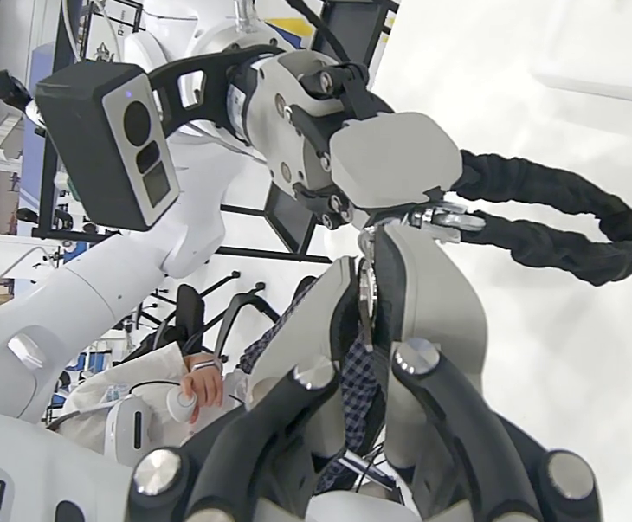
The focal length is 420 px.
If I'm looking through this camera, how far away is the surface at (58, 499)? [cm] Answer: The depth is 27.0 cm.
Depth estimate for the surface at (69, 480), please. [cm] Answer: Depth: 28.7 cm.
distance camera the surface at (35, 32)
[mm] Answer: It's roughly 5369 mm from the lens.
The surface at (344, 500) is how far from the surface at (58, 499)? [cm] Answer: Around 33.6 cm.
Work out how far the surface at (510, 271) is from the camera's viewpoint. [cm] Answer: About 46.3 cm.
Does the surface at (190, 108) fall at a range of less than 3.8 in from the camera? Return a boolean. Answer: false
